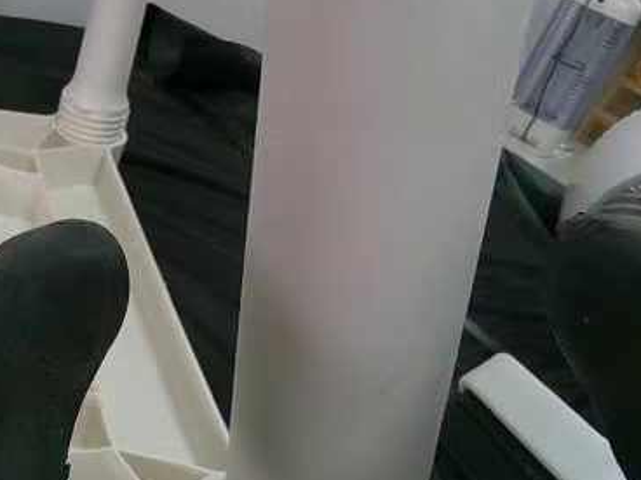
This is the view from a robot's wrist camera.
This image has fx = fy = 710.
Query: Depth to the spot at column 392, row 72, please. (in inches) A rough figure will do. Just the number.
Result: 3
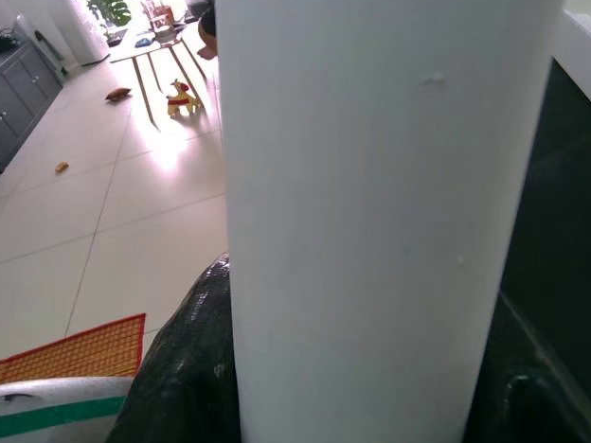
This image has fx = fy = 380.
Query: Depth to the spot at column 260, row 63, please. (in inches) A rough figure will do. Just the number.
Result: 2
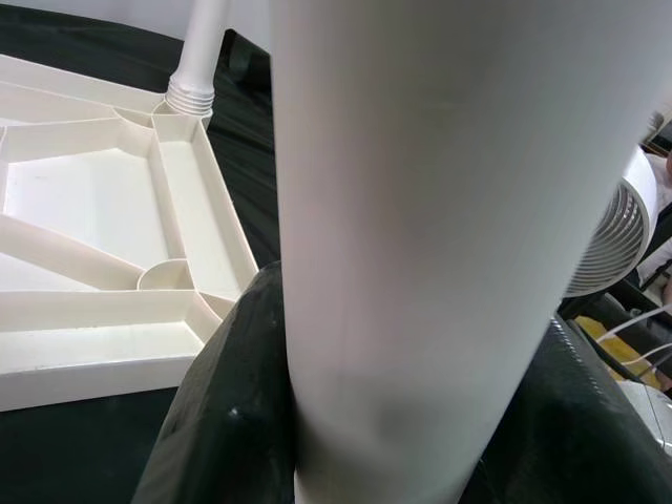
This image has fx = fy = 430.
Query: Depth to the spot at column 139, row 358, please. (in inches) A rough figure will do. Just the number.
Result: 9
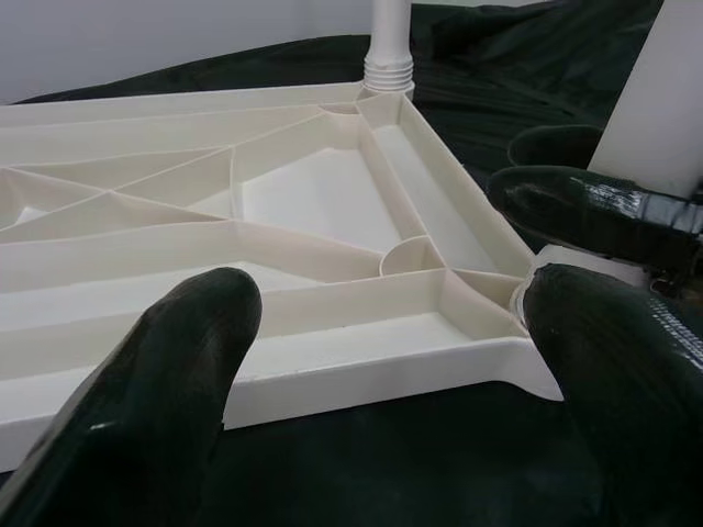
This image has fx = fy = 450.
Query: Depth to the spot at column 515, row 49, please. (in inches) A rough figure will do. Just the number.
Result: 23
